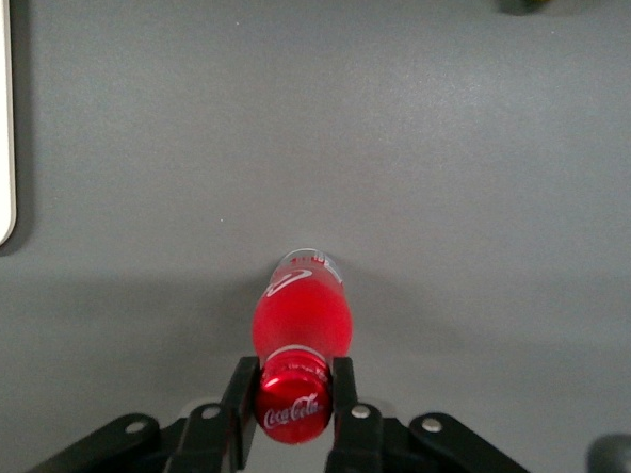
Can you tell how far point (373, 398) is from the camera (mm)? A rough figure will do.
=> around 326 mm
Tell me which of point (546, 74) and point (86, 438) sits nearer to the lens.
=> point (86, 438)
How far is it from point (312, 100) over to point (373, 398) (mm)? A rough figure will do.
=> around 236 mm
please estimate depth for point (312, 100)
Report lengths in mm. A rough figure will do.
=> around 301 mm
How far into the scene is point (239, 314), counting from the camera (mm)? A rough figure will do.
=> around 317 mm
